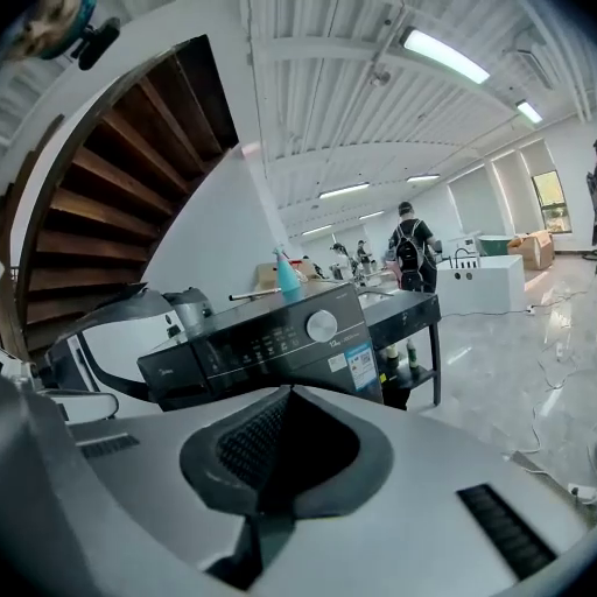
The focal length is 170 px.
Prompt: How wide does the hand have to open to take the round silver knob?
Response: ~6.2 centimetres

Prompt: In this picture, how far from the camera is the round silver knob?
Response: ~34.3 centimetres

